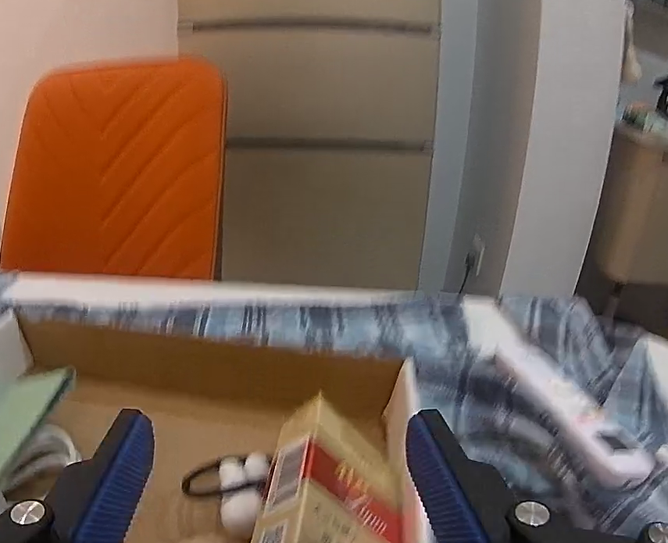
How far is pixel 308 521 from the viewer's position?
0.135m

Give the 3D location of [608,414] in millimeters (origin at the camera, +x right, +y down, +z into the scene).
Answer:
(168, 83, 246)

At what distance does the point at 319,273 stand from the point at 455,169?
2.369 ft

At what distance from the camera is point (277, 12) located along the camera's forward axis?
831 mm

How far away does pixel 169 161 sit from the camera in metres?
0.508

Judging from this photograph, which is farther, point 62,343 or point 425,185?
point 425,185

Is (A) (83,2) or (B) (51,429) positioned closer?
(B) (51,429)

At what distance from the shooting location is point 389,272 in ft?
3.596

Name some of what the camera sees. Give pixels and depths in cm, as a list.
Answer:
- open cardboard box (201, 358): 25.4 cm
- white remote (569, 413): 23.1 cm
- gold-red cigarette carton (330, 527): 14.0 cm

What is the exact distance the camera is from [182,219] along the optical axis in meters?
0.510

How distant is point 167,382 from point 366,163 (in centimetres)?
78.9

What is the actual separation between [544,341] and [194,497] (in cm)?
26.0

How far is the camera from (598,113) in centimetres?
99.8

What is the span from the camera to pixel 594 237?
1.267 meters

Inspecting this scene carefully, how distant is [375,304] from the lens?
1.242 feet

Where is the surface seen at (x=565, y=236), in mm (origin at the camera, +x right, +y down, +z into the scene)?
(603, -95, 1145)

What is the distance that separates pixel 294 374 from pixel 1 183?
1766mm

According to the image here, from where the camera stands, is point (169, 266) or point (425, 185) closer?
point (169, 266)
